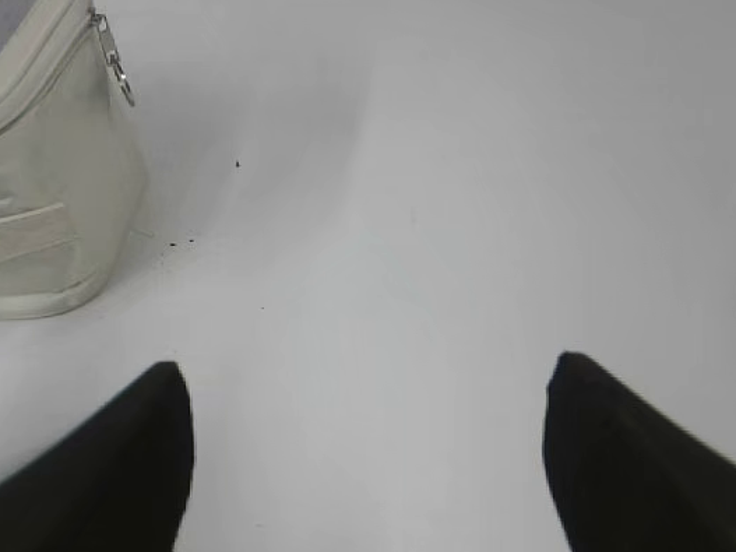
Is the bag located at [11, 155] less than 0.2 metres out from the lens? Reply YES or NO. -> NO.
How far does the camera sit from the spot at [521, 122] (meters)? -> 0.493 metres.
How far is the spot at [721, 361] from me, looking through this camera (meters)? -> 0.377 metres.
